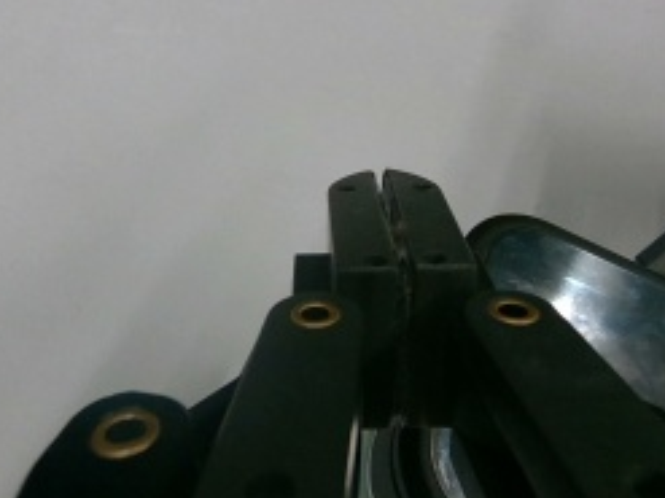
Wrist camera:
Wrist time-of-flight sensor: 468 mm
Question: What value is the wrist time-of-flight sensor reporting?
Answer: The wrist time-of-flight sensor is reporting 468 mm.

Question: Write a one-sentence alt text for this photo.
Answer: A dark robot gripper with its two fingers close together in front of a plain pale surface, with a shiny object on the right.

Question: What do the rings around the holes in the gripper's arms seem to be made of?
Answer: Brass or a similar metal

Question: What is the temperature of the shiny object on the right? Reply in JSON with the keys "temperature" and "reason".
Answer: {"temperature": null, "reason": "The photo can't show how hot or cold the object is."}

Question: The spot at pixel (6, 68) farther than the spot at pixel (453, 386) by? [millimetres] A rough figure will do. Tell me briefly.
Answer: It's 137 mm farther away.

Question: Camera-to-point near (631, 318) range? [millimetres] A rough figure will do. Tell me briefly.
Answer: Roughly 111 mm from the viewpoint.

